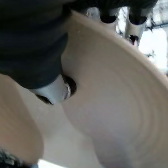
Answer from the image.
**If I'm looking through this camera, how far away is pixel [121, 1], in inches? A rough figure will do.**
3 in

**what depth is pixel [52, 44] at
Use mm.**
59 mm

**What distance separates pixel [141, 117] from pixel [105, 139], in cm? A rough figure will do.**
5 cm

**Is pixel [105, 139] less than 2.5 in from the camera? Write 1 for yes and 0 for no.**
0

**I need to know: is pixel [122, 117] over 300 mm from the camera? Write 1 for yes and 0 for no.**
0

